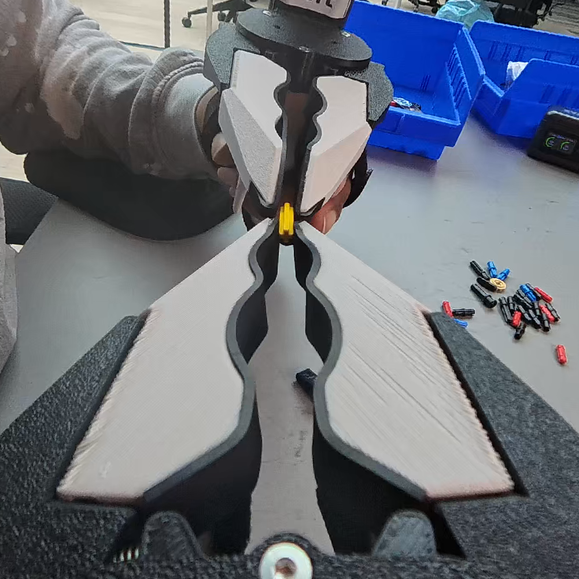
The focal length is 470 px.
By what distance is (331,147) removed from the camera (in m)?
0.17

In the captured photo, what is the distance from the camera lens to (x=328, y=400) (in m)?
0.08

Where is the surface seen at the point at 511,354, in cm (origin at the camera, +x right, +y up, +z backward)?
(15.1, -4.3, -31.7)

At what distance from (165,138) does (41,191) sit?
0.14 metres

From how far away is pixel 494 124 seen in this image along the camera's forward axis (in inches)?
24.95

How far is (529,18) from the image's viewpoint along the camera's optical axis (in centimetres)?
310.4

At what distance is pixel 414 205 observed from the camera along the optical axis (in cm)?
45.1

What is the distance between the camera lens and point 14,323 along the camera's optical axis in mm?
263

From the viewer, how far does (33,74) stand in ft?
1.15

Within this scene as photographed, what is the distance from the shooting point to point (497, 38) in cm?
72.3

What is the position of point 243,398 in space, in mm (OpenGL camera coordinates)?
(-7, -18, -78)

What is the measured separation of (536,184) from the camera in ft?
1.75

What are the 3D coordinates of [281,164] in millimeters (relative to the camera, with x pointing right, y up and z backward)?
(-2, 45, -164)
